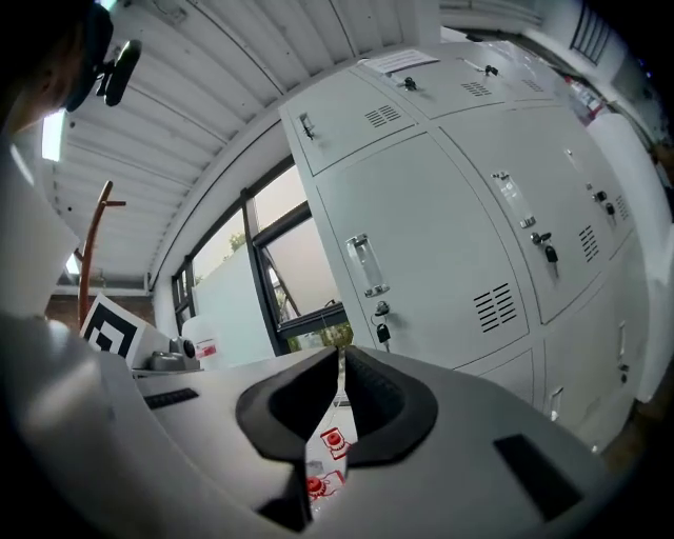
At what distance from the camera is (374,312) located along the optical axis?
25.8 cm

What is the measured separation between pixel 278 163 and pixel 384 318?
69.33 inches

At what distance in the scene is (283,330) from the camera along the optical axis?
1176 mm

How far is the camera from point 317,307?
4.184 feet

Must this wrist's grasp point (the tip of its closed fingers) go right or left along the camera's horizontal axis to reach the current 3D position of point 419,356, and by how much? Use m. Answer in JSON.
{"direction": "right", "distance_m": 0.138}

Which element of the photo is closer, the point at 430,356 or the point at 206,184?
the point at 430,356

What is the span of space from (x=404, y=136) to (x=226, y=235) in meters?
2.093

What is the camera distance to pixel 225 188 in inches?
56.26

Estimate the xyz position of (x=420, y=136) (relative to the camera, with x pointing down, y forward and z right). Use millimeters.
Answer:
(-265, 245, 164)

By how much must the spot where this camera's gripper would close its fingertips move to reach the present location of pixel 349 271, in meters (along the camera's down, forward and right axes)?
(-0.047, 0.174, 0.025)

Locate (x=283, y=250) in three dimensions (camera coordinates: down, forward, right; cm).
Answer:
(-16.1, 138.2, -49.8)

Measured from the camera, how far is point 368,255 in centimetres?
26.9

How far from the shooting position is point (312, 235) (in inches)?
50.17

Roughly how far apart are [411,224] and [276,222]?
1263mm

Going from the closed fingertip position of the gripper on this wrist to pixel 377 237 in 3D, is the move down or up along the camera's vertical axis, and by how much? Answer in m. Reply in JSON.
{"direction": "up", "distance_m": 0.105}

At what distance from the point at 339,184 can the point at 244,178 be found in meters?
1.678

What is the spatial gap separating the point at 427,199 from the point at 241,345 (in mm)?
1958

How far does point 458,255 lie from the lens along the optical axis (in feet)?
0.703

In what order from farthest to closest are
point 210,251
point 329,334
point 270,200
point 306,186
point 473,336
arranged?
point 210,251 > point 270,200 > point 329,334 > point 306,186 > point 473,336

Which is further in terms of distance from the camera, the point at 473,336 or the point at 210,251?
the point at 210,251

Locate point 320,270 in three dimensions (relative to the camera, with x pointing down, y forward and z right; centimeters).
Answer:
(1.7, 125.4, -14.7)

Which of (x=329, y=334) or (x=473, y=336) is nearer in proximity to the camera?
(x=473, y=336)

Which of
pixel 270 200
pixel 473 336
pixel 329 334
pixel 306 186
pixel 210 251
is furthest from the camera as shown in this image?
pixel 210 251

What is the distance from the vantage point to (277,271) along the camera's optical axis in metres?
1.413

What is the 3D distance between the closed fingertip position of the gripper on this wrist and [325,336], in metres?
1.306

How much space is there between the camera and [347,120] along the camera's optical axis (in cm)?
31.2

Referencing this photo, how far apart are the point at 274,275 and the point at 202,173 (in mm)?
1490
